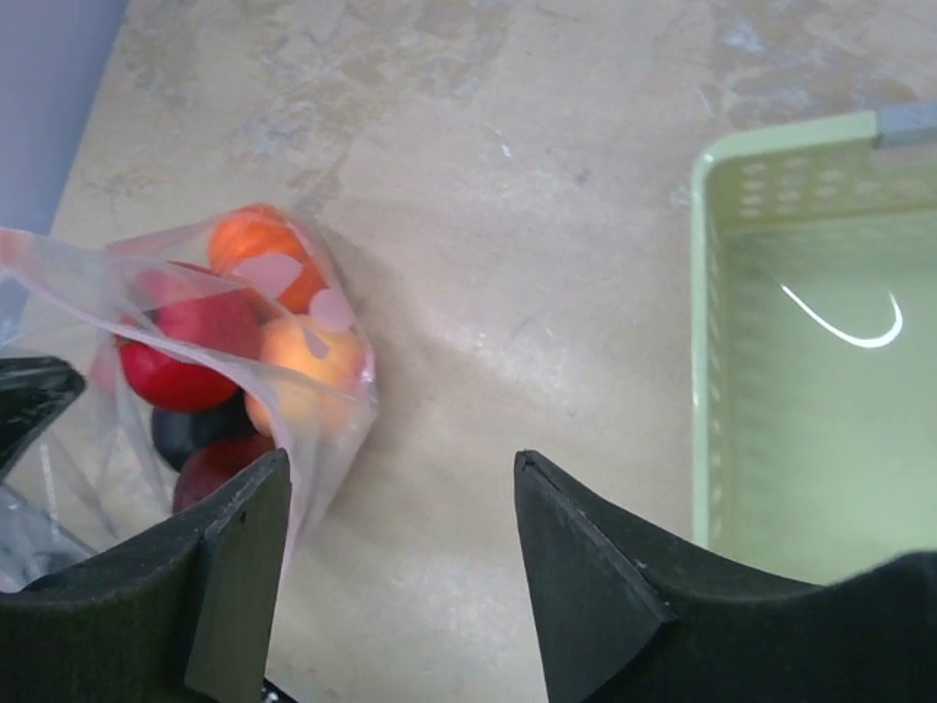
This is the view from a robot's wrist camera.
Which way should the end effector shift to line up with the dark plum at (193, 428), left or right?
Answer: left
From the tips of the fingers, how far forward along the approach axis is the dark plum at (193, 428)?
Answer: 5.6 in
